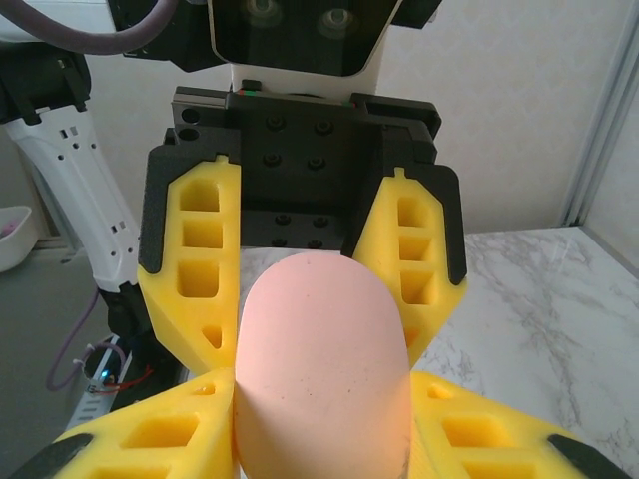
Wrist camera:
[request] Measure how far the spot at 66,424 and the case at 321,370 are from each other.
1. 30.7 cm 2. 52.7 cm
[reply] 2
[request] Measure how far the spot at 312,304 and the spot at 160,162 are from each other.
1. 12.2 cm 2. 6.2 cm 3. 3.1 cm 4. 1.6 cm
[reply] 2
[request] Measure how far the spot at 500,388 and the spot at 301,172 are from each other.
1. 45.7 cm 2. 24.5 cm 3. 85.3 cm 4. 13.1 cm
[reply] 1
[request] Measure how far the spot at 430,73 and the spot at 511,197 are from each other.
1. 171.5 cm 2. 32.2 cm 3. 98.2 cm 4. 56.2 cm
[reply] 2
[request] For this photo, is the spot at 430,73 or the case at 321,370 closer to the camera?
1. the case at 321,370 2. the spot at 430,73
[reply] 1
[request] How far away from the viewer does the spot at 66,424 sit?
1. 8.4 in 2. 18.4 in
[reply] 2
